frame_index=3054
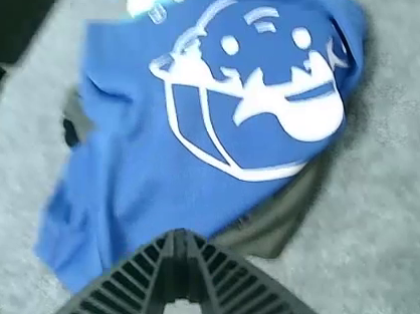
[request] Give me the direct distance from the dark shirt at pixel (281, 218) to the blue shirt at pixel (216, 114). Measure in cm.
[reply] The distance is about 7.0cm.
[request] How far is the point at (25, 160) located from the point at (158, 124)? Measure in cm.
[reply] Roughly 20.0cm.
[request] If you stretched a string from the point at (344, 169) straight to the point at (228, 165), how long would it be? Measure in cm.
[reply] Close to 7.1cm.
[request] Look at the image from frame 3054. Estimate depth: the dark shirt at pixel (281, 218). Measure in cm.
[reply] 25.5cm from the camera.
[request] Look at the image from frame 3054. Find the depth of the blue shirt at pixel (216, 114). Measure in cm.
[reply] Its depth is about 26.1cm.
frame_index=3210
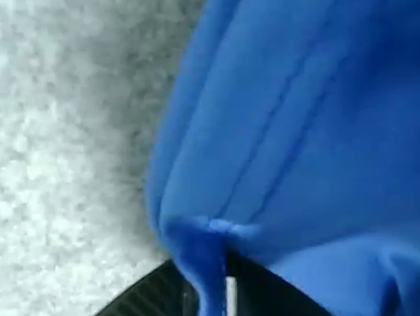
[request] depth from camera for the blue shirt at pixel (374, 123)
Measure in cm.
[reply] Looks like 9.2cm.
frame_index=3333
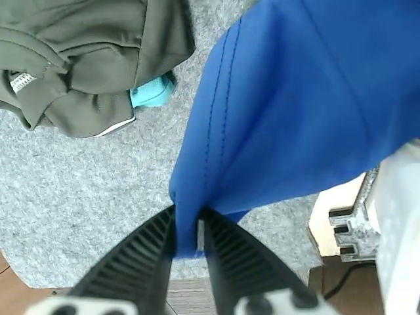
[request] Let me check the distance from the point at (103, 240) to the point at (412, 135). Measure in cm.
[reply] Just about 27.3cm.
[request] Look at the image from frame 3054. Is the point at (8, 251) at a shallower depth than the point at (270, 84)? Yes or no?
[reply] No
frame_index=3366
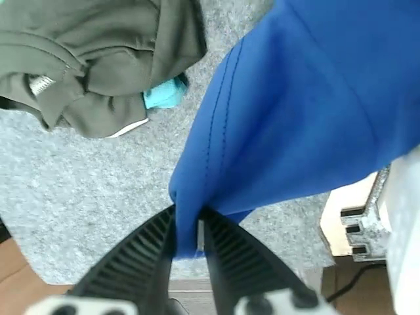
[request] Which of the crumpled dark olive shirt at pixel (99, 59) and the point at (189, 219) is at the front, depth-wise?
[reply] It's the point at (189, 219).
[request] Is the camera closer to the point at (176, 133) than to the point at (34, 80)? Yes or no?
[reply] No
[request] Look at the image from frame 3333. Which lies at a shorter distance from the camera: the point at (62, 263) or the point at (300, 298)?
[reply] The point at (300, 298) is closest.
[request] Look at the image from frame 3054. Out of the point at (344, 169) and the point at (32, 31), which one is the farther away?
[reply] The point at (32, 31), I'd say.
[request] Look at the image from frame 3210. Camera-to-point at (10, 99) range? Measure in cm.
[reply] Its depth is about 9.4cm.
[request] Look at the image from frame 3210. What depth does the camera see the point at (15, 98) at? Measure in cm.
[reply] Looks like 9.3cm.
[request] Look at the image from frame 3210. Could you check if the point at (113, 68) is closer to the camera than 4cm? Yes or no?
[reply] No
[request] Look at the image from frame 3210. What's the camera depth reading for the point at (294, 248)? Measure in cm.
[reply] It's about 10.4cm away.
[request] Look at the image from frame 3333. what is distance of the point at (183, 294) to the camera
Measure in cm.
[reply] 122.8cm.
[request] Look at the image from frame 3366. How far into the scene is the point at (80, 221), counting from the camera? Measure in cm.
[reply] About 32.2cm from the camera.
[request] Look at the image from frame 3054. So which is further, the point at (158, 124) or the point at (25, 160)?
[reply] That's the point at (25, 160).
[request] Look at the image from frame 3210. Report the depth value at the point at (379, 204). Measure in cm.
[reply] Maybe 9.8cm.
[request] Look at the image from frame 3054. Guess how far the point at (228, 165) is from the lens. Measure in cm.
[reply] 25.5cm, roughly.
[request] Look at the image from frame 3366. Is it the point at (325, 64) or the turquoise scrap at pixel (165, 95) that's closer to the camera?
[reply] The point at (325, 64) is closest.
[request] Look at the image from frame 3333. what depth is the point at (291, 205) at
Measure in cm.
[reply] 21.1cm, roughly.
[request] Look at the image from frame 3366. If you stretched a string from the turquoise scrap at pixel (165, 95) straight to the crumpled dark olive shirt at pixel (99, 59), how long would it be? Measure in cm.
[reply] roughly 4.6cm
